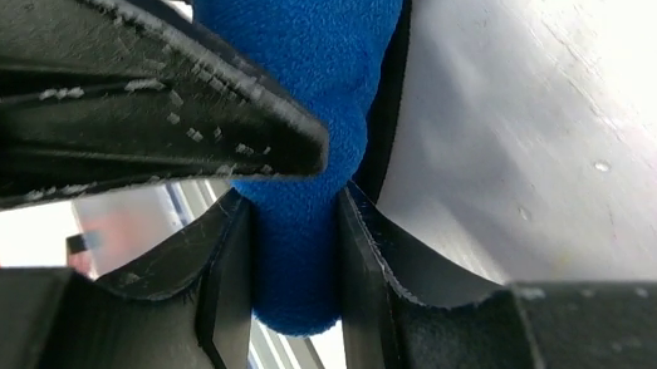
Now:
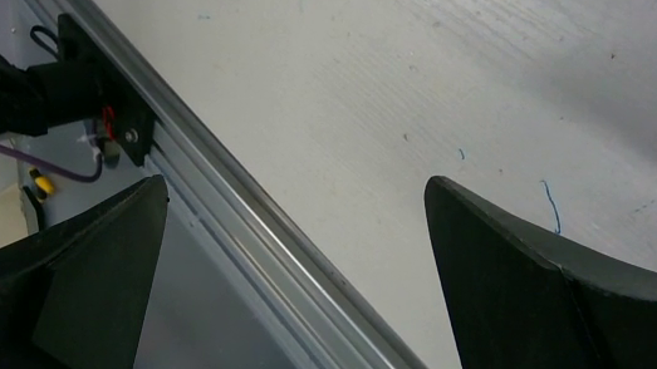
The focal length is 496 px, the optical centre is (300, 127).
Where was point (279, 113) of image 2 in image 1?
hidden
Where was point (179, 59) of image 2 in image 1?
hidden
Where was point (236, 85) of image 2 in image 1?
hidden
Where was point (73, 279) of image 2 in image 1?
on the gripper
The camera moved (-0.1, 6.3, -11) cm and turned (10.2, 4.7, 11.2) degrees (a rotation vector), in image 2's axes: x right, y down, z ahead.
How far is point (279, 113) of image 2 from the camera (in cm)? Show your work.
Match in image 1: hidden, so can't triangulate
Depth ≈ 32.2 cm
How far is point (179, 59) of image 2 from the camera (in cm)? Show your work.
Match in image 1: hidden, so can't triangulate
Depth ≈ 39.9 cm
